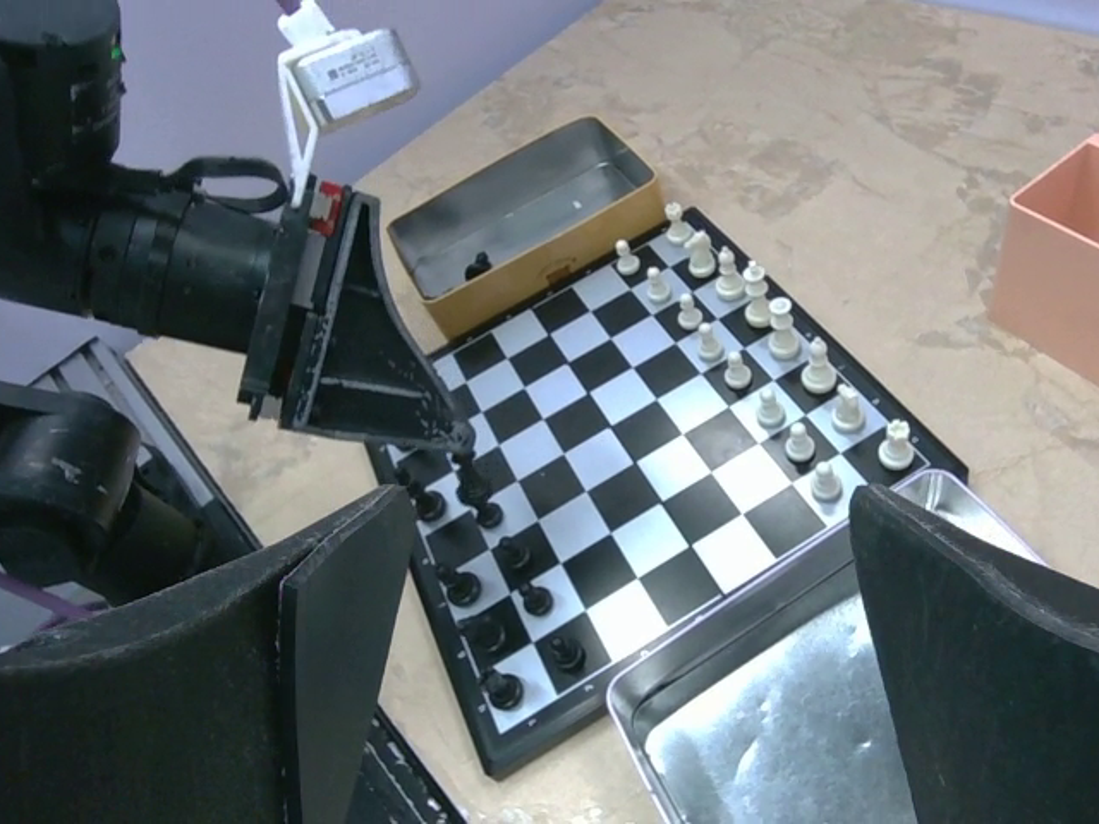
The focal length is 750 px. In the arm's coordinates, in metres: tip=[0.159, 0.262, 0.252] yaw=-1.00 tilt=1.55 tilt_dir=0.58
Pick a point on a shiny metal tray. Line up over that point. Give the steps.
Shiny metal tray: pixel (752, 716)
Where the gripper would land: (765, 774)
Offset right in the picture ≈ -0.003 m
Offset up in the picture ≈ 0.026 m
Picture right, in the arm's axes = (cos(yaw), sin(yaw)) = (cos(-1.00), sin(-1.00)) = (0.540, -0.841)
Picture up, in the arm's axes = (-sin(yaw), cos(yaw)) = (0.841, 0.540)
Move = offset right · picture right + offset up · picture up = -0.003 · (0.540, -0.841) + 0.026 · (0.841, 0.540) = (0.020, 0.017) m
Target = tip + move = (0.159, 0.262) + (0.020, 0.017) = (0.179, 0.279) m
Distance to move = √(0.020² + 0.017²) = 0.026 m
Lined up already (within 0.02 m)? 0.026 ≥ 0.02, so no
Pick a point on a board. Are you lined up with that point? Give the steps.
Board: pixel (656, 502)
Where the gripper would land: (765, 774)
Offset right in the picture ≈ -0.044 m
Offset up in the picture ≈ 0.139 m
Picture right, in the arm's axes = (cos(yaw), sin(yaw)) = (cos(-1.00), sin(-1.00)) = (0.540, -0.841)
Picture up, in the arm's axes = (-sin(yaw), cos(yaw)) = (0.841, 0.540)
Move = offset right · picture right + offset up · picture up = -0.044 · (0.540, -0.841) + 0.139 · (0.841, 0.540) = (0.093, 0.112) m
Target = tip + move = (0.159, 0.262) + (0.093, 0.112) = (0.252, 0.374) m
Distance to move = √(0.093² + 0.112²) = 0.146 m
Lined up (within 0.02 m)? 0.146 ≥ 0.02, so no
